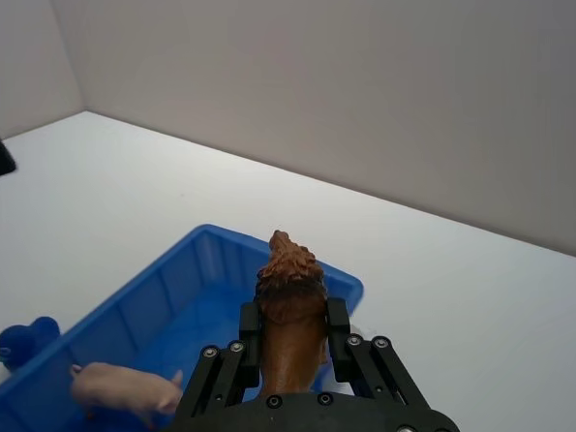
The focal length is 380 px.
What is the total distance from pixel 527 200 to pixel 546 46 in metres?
0.169

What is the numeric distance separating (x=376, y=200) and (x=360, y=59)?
0.617 feet

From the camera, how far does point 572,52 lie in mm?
357

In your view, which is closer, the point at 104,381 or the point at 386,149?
the point at 104,381

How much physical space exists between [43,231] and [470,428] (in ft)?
1.729

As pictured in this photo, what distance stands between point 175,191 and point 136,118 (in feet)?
0.986

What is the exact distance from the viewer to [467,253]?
448 mm

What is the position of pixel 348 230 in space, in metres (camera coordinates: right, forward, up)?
(0.077, 0.490, -0.018)

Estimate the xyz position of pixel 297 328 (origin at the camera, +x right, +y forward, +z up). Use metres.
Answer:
(0.004, 0.159, -0.047)

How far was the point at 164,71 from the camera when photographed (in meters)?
0.665

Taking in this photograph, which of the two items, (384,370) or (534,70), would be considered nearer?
(384,370)

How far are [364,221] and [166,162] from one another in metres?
0.350

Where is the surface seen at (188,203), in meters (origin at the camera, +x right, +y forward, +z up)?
(-0.143, 0.543, 0.017)

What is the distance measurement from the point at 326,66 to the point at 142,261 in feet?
1.108

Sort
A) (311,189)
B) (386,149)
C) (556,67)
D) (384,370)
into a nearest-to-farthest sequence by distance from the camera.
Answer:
(384,370)
(556,67)
(386,149)
(311,189)

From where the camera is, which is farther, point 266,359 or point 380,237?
point 380,237

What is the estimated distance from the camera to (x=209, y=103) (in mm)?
645

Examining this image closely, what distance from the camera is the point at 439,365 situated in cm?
33.3

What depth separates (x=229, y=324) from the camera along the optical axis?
36.6cm

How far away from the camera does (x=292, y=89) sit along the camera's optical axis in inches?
21.40

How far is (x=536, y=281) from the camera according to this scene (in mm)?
407

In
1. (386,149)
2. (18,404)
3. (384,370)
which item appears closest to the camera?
(384,370)

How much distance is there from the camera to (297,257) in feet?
0.558
